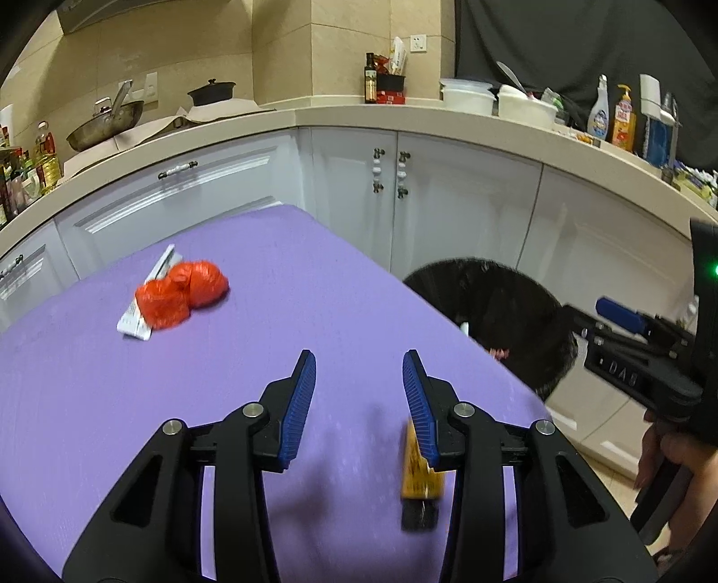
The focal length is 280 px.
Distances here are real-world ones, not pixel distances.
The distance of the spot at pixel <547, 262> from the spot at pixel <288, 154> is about 32.3 inches.
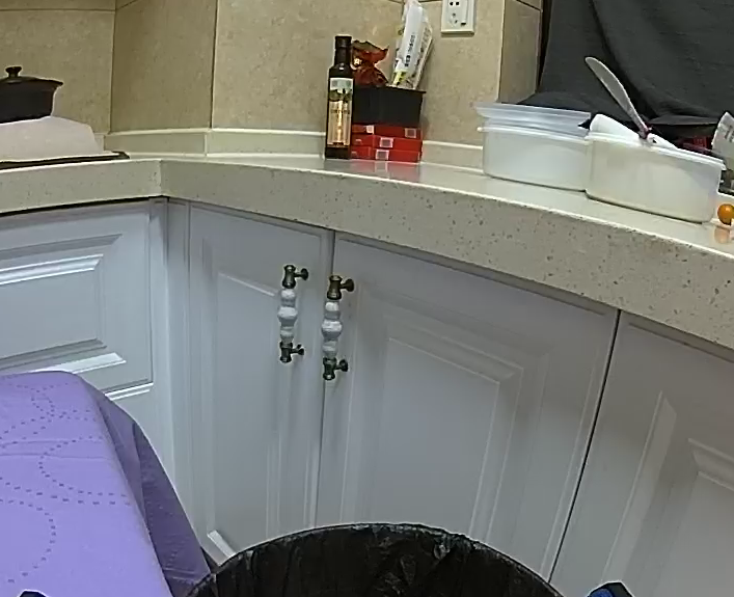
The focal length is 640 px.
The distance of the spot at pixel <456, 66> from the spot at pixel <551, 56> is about 7.6 inches.
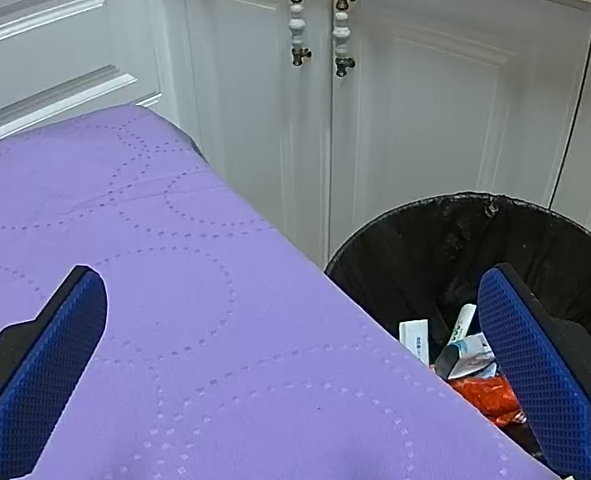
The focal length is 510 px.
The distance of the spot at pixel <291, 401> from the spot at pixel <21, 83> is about 29.3 inches.
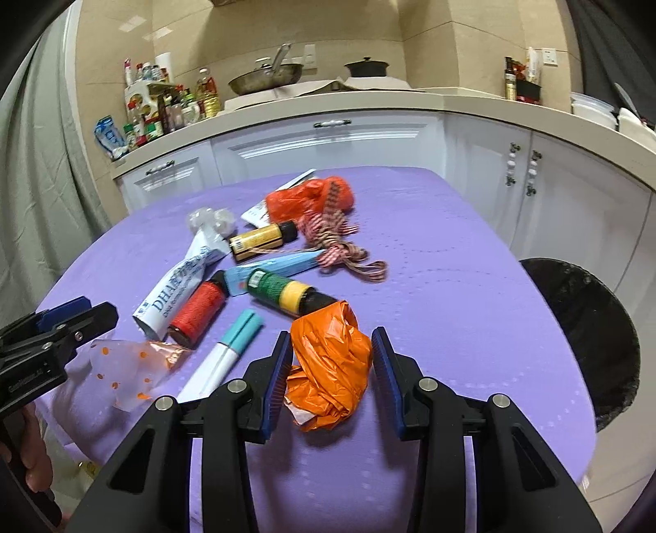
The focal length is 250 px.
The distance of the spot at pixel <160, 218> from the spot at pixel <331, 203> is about 15.9 inches.
